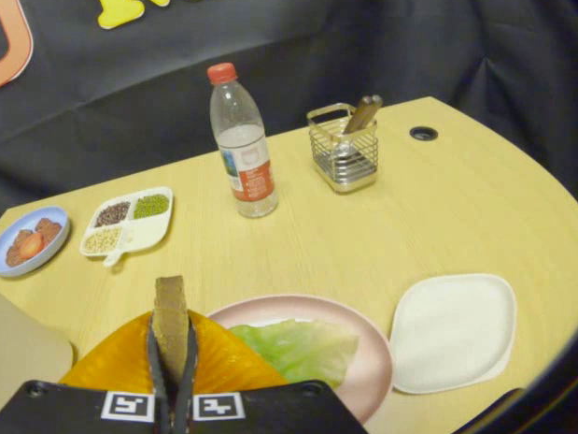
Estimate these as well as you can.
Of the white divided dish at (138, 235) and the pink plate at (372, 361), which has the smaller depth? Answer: the pink plate
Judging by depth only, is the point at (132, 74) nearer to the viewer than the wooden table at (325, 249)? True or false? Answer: false
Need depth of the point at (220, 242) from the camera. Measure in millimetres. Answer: around 408 millimetres
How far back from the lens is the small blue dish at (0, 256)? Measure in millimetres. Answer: around 374 millimetres
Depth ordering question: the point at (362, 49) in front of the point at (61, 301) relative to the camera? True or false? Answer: false
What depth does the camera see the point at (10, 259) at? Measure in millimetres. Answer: around 368 millimetres
